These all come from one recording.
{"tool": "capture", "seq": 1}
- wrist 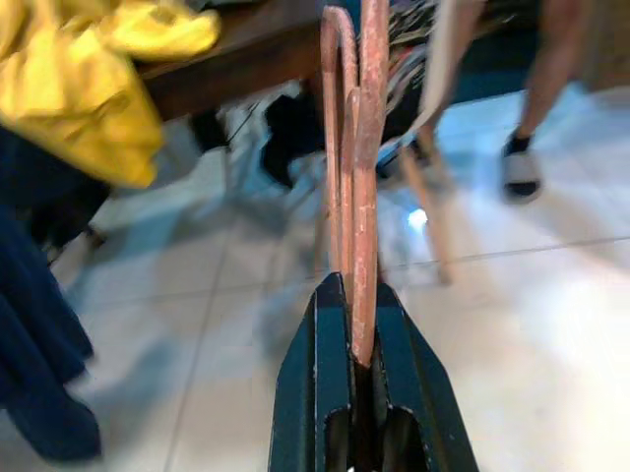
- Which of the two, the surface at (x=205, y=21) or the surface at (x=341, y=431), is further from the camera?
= surface at (x=205, y=21)
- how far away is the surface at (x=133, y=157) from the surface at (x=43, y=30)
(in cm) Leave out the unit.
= 18.3
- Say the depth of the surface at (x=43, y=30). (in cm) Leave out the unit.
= 50.6
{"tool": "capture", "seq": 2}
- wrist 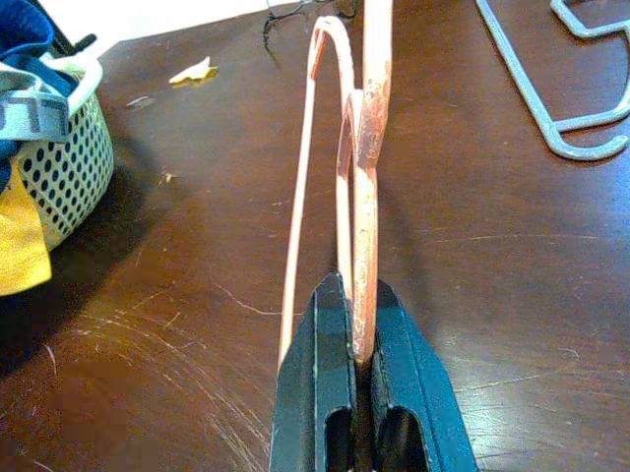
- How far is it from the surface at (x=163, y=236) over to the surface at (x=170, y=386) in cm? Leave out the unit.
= 13.0
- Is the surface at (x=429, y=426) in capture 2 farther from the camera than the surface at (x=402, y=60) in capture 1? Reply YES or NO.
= NO.
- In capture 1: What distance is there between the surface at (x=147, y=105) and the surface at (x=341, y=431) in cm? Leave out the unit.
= 56.6
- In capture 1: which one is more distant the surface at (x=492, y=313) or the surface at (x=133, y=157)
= surface at (x=492, y=313)
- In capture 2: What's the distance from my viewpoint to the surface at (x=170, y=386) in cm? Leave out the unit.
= 21.5
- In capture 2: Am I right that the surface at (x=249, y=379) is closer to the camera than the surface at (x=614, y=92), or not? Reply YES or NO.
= YES.
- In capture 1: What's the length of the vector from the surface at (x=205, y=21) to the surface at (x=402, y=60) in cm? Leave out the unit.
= 33.3
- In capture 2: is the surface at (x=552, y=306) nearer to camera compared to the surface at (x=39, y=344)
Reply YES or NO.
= YES.
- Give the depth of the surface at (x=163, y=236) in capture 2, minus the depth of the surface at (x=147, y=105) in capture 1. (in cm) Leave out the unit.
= -22.9
